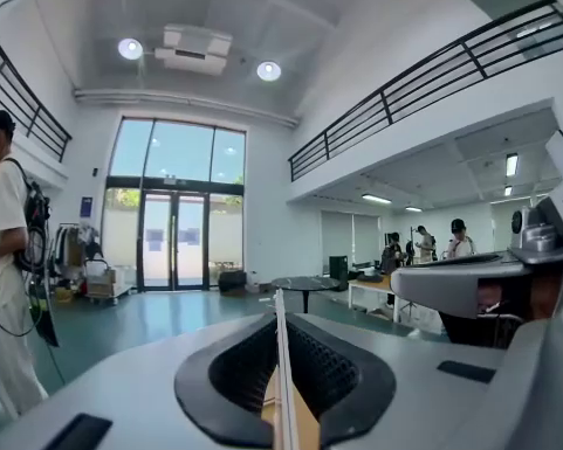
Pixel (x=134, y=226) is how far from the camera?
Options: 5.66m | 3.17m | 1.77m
3.17m

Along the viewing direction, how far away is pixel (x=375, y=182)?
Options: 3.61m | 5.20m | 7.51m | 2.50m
3.61m

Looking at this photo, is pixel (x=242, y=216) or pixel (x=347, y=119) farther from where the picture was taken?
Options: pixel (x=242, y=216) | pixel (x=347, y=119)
pixel (x=242, y=216)

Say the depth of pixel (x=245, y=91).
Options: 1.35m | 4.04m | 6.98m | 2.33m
4.04m

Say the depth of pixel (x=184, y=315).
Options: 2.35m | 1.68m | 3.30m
2.35m

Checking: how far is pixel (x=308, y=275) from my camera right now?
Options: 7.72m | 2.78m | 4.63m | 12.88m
4.63m

